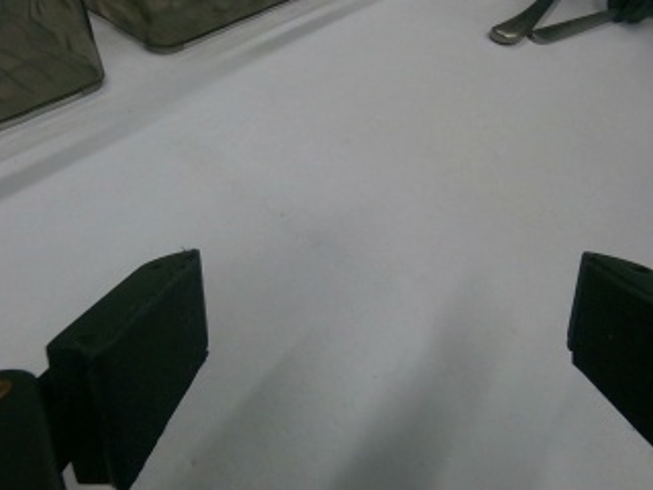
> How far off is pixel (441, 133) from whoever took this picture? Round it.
About 20cm from the camera.
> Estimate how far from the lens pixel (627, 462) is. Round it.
12cm or so.
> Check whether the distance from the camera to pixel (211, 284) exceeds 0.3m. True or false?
false
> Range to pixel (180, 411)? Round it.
Roughly 12cm.
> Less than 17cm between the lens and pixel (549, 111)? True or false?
false
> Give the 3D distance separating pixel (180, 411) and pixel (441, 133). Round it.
16cm or so.
